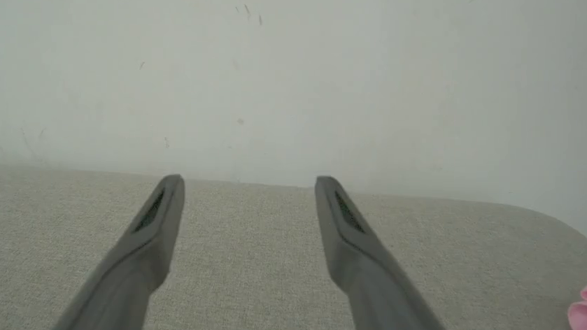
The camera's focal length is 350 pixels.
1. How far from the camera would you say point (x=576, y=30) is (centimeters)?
46.8
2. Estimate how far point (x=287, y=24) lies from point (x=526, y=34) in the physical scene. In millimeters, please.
311
